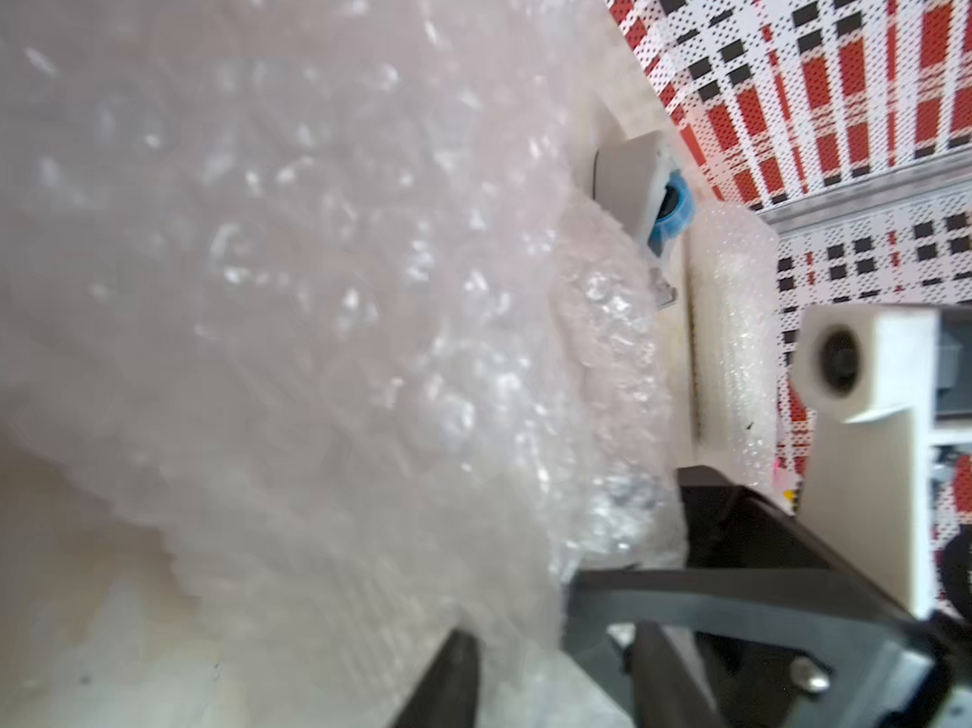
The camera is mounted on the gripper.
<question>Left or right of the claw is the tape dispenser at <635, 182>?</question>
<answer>right</answer>
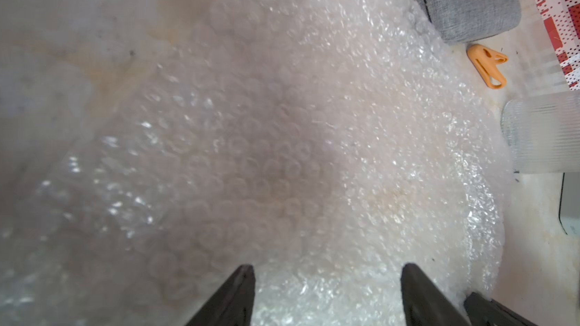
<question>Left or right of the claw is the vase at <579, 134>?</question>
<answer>right</answer>
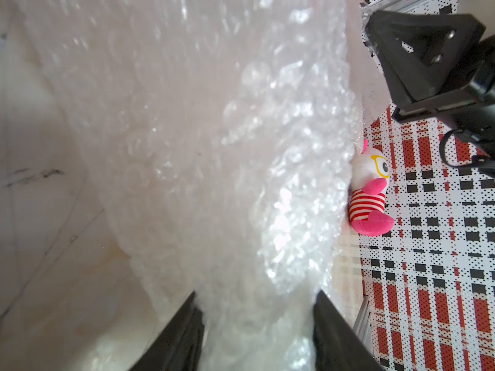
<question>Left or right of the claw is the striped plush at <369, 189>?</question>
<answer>right</answer>
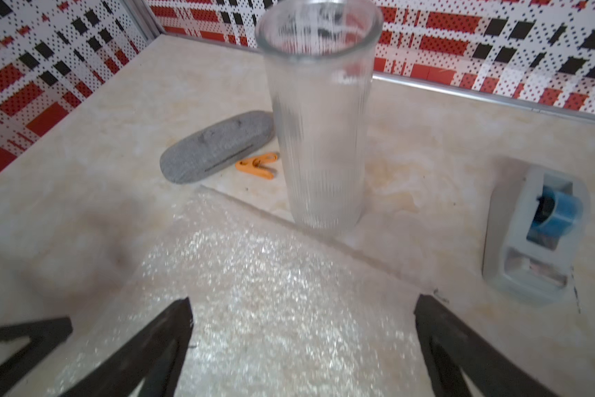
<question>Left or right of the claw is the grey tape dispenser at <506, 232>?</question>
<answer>right</answer>
